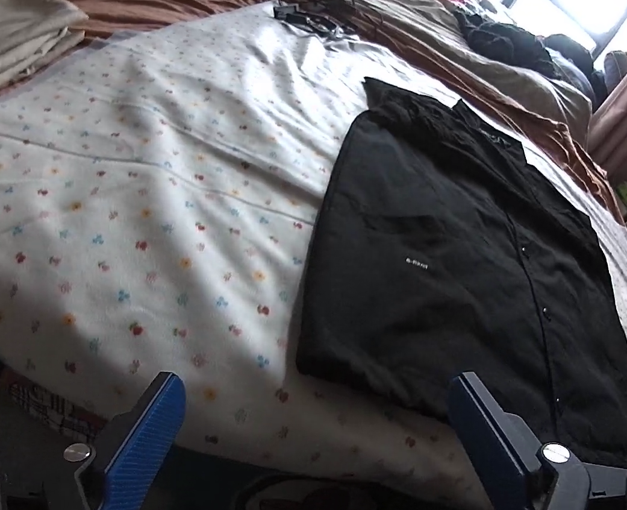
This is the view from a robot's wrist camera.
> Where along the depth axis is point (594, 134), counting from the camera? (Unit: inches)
52.2in
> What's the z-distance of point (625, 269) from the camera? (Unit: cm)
65.2cm
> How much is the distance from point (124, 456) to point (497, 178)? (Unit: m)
0.540m
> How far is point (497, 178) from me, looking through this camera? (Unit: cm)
48.0cm
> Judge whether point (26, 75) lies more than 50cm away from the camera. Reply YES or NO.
NO
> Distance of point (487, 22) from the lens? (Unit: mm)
1148mm
